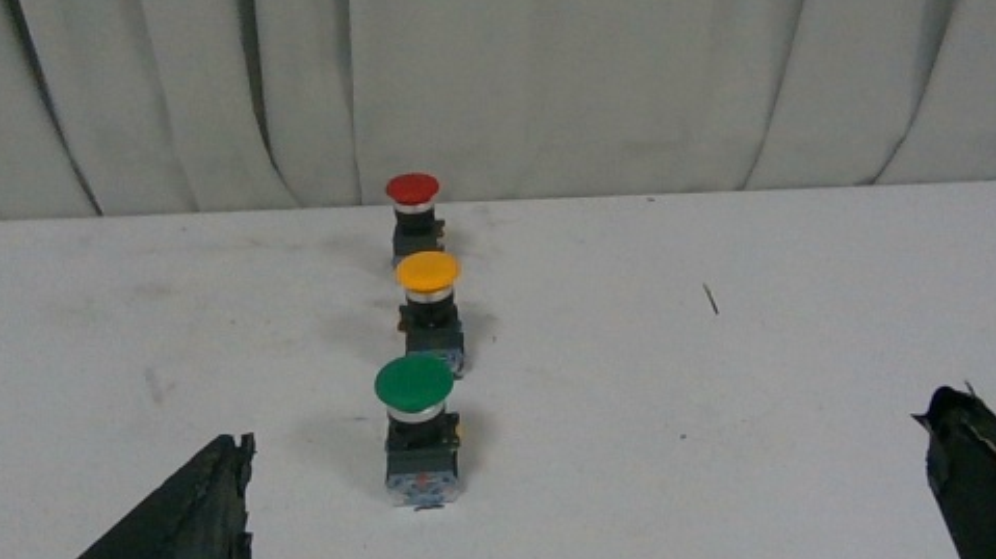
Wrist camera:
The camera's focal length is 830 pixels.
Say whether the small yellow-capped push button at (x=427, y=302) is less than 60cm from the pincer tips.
yes
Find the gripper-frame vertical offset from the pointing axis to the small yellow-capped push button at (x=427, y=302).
down by 19.8cm
